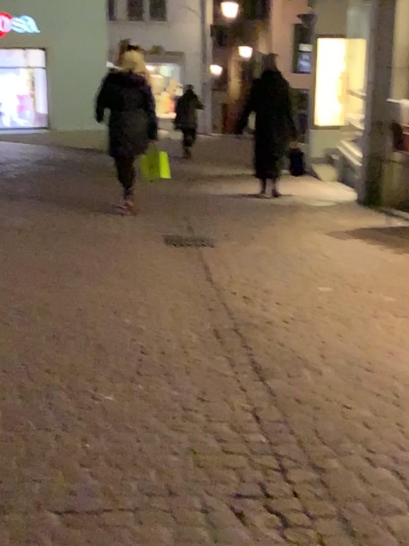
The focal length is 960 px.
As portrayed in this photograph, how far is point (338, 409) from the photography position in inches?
145

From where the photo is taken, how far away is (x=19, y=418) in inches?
136

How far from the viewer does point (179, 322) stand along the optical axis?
4.81 metres

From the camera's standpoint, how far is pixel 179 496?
2903 millimetres
